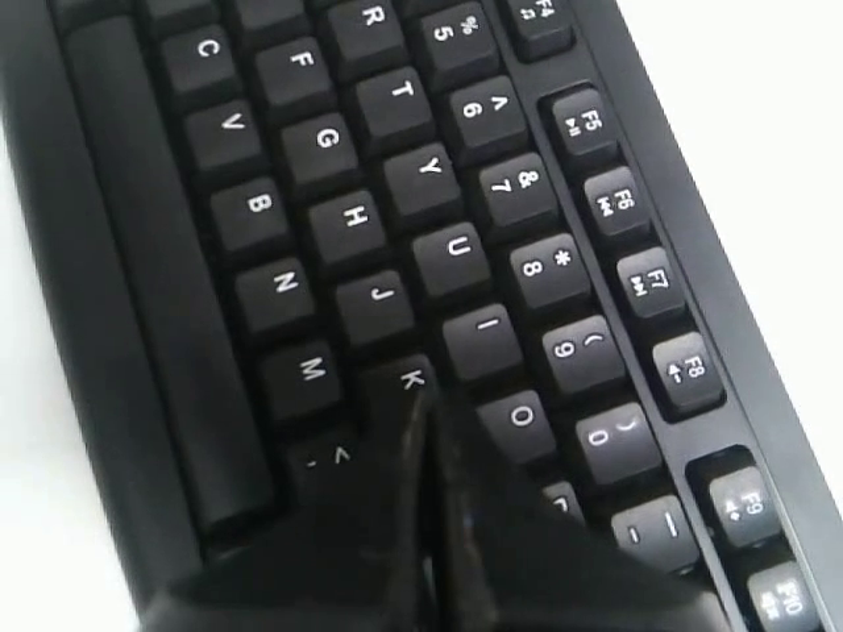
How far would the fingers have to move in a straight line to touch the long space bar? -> around 8 centimetres
